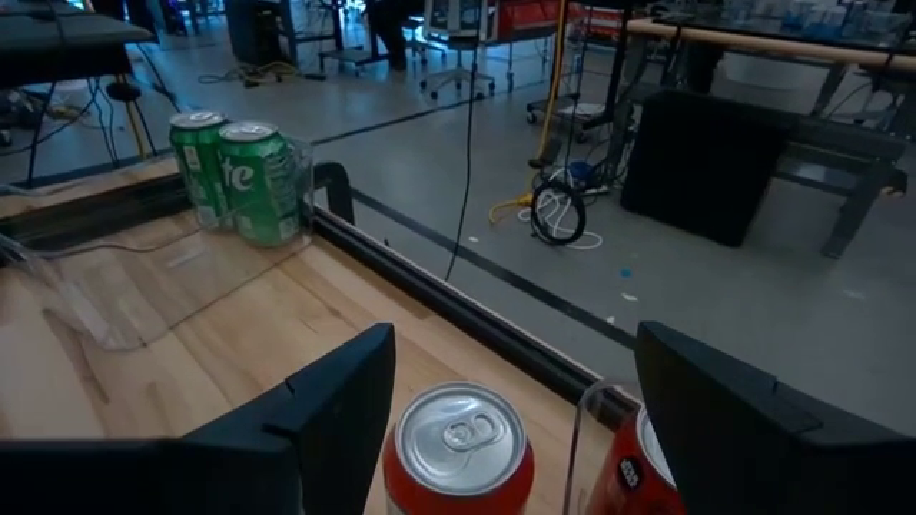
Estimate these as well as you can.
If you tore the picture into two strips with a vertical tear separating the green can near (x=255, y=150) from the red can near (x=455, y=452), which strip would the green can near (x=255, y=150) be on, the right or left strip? left
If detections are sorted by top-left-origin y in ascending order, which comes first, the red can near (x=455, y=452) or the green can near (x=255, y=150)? the green can
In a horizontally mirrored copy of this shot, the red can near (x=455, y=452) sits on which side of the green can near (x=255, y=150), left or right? left
